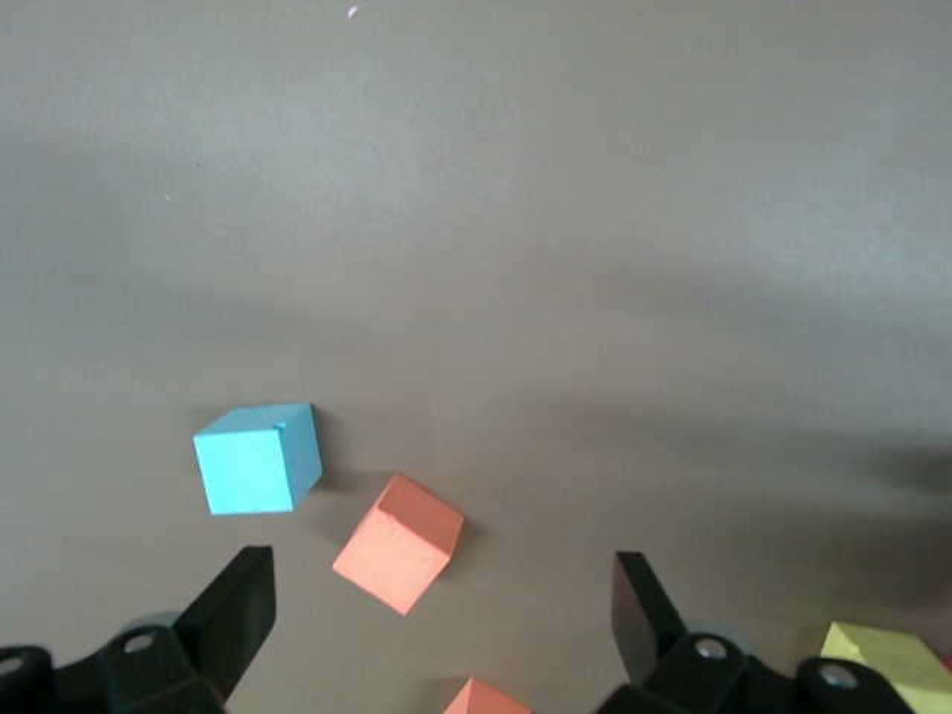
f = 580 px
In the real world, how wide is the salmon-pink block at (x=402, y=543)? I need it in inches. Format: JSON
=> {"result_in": 2.5}
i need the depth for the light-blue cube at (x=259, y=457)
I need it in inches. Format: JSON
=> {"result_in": 15.2}
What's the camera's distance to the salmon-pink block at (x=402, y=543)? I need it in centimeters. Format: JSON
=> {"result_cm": 39.1}
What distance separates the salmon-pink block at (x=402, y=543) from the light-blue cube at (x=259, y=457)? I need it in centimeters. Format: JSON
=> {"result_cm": 11.2}
